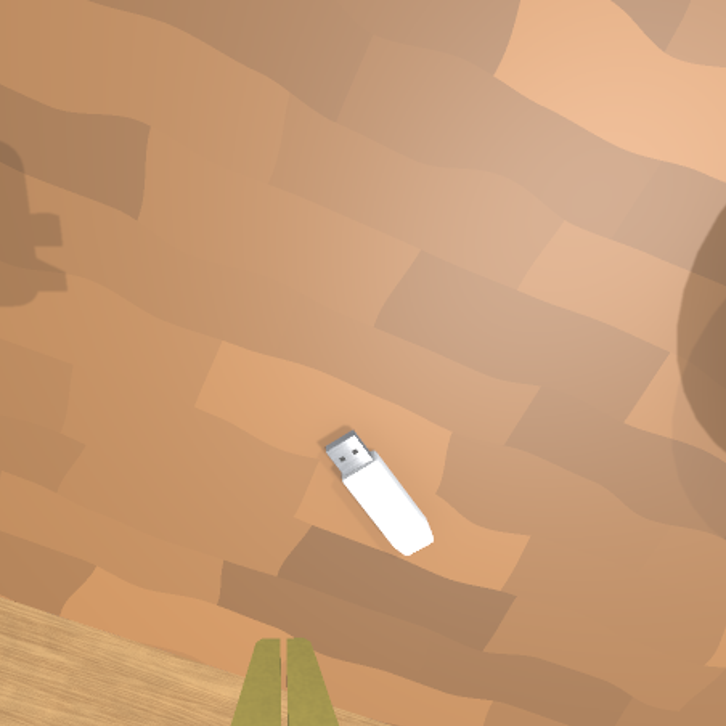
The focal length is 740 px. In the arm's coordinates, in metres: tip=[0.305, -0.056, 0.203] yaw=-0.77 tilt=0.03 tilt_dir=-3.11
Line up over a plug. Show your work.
Plug: at (379, 493)
Spot straight below the gripper: (288, 327)
Offset right in the image ≈ 0.032 m
Offset up in the image ≈ -0.060 m
Image right, in the arm's axes = (cos(yaw), sin(yaw)) = (cos(-0.77), sin(-0.77)) = (0.718, -0.696)
Image up, in the arm's axes = (-sin(yaw), cos(yaw)) = (0.696, 0.718)
Move = offset right · image right + offset up · image up = 0.032 · (0.718, -0.696) + (-0.060) · (0.696, 0.718) = (-0.019, -0.065) m
New position = tip + move = (0.305, -0.056) + (-0.019, -0.065) = (0.286, -0.121) m
Distance to move = √((-0.019)² + (-0.065)²) = 0.068 m
Lined up to begin with (within 0.02 m)? 0.068 ≥ 0.02, so no
